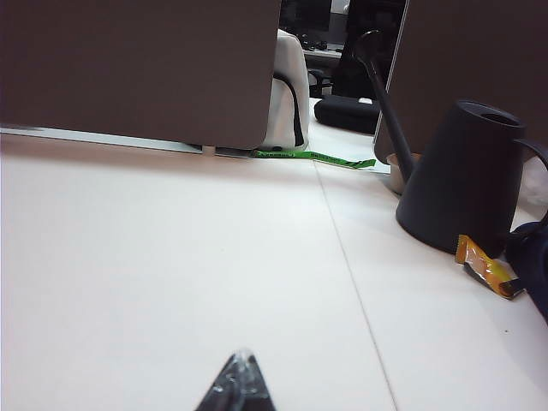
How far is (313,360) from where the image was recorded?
1.020ft

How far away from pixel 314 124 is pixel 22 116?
2.132ft

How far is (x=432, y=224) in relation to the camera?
49.9 cm

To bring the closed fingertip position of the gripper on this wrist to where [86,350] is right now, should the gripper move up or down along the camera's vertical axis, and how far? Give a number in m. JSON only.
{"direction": "down", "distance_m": 0.072}

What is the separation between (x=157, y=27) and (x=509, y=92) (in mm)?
580

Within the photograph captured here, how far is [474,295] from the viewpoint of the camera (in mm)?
417

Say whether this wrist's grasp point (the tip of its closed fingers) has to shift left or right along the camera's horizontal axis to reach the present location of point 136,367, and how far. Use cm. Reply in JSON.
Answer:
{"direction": "left", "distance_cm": 9.5}

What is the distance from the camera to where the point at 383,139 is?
69.9 centimetres

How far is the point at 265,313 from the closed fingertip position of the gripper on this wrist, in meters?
0.263

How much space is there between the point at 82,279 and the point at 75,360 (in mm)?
98

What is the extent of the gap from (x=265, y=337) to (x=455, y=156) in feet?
1.042

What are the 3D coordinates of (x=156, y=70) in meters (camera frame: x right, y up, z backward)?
(-0.198, 0.216, -0.632)

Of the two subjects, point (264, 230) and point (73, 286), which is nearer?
point (73, 286)

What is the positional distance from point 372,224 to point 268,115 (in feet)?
0.890

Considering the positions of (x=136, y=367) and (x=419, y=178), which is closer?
(x=136, y=367)

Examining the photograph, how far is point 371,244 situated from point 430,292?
0.322ft

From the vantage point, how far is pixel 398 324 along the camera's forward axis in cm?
36.1

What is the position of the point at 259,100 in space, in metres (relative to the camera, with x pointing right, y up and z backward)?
(-0.034, 0.176, -0.660)

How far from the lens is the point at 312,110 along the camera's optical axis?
3.805 feet

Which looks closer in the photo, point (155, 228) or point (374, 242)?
point (155, 228)

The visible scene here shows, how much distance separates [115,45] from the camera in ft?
2.010

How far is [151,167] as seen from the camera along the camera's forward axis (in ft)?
2.061

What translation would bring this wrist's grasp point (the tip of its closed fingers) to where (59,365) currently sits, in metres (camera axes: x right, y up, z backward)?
(-0.148, -0.078, -0.183)

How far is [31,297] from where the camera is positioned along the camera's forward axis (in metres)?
0.336

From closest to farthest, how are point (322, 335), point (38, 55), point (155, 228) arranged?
point (322, 335) < point (155, 228) < point (38, 55)

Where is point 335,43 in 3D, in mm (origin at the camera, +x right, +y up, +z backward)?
(536, 1535, -3722)

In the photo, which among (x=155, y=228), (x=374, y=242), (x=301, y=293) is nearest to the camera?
(x=301, y=293)
